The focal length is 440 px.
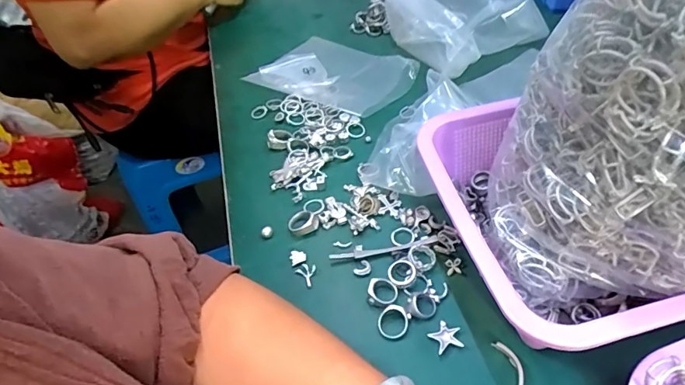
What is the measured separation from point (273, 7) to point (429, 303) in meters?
0.625

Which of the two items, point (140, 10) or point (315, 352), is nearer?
point (315, 352)

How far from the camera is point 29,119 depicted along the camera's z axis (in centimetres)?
128.3

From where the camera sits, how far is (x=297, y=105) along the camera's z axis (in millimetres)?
542

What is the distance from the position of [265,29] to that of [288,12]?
58 mm

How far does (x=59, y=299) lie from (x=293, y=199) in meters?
0.253

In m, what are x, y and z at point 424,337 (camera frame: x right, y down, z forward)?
(0.062, 0.110, 0.323)

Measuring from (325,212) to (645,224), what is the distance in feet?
0.850

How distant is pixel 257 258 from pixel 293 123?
19.9cm

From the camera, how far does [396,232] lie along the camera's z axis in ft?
1.295

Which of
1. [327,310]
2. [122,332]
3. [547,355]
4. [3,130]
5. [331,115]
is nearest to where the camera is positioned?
[122,332]

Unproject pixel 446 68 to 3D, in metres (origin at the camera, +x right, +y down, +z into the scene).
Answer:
(0.126, -0.148, 0.514)

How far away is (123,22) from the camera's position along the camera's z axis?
24.31 inches

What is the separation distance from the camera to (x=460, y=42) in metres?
0.503

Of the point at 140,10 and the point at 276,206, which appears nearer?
the point at 276,206

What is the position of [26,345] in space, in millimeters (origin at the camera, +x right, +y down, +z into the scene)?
(-114, 56, 167)

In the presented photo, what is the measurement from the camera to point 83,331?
0.649 ft

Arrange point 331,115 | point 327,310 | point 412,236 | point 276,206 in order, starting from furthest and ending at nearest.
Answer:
point 331,115, point 276,206, point 412,236, point 327,310

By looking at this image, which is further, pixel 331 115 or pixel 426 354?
pixel 331 115

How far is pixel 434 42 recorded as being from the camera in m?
0.578

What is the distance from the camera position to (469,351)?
31.4 cm

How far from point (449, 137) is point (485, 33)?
0.737 ft

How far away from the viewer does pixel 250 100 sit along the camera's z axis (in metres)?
0.560
